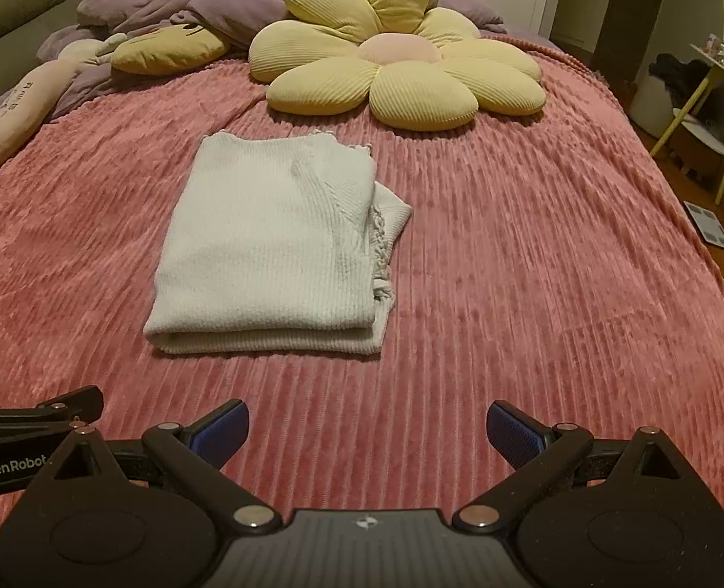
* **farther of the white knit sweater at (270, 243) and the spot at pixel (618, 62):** The spot at pixel (618, 62)
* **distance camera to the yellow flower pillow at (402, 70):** 0.49 metres
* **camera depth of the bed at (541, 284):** 0.33 metres
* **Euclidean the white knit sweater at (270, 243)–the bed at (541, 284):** 0.25 metres
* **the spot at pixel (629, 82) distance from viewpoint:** 2.20 metres
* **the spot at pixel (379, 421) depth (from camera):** 0.26 metres
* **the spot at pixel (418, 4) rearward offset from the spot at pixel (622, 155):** 0.13 metres
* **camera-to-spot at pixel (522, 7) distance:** 1.49 metres
